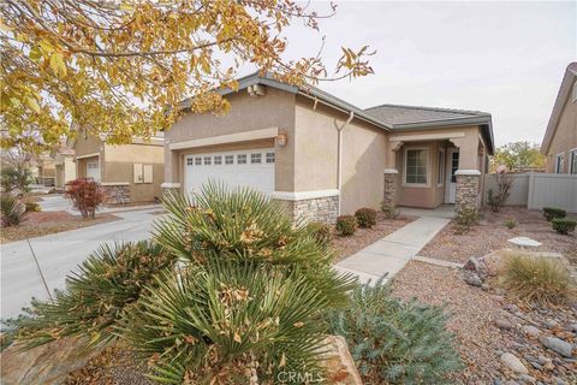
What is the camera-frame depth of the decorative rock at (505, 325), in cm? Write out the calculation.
Edges: (494, 322), (513, 326)
Actual size parallel to the image plane: about 23.8 cm
Size in pixels = sqrt((513 - 494)^2 + (326 - 322)^2) = 19 px
Focal length: about 270 px
Depth = focal length * actual size / size in pixels = 270 * 23.8 / 19 = 338.2 cm
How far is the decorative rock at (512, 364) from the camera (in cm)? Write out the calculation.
Edges: (501, 353), (526, 373)
Actual size parallel to the image plane: about 32.2 cm
Size in pixels = sqrt((526 - 501)^2 + (373 - 353)^2) = 32 px
Depth = focal length * actual size / size in pixels = 270 * 32.2 / 32 = 271.7 cm
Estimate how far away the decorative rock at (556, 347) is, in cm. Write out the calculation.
Edges: (540, 337), (572, 352)
Actual size parallel to the image plane: about 39.1 cm
Size in pixels = sqrt((572 - 540)^2 + (352 - 337)^2) = 35 px
Depth = focal length * actual size / size in pixels = 270 * 39.1 / 35 = 301.6 cm
